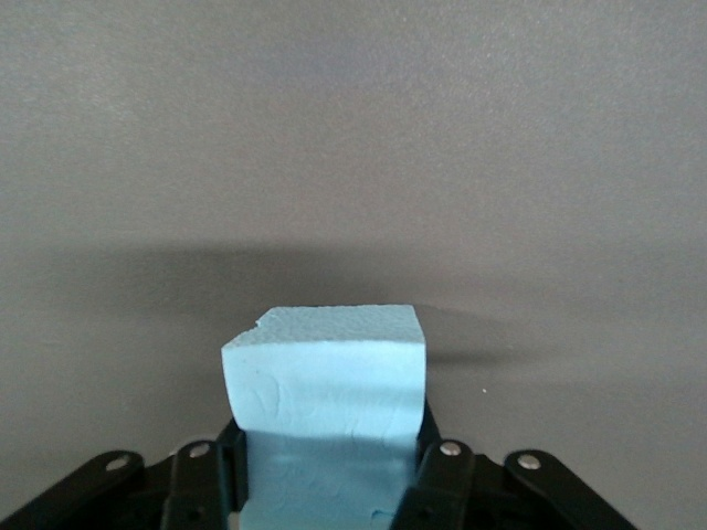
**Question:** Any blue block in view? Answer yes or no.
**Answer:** yes

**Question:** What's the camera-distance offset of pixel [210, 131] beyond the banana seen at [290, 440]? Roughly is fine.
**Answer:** I can't see the banana here.

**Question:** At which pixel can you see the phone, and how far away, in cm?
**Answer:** I can't see the phone here.

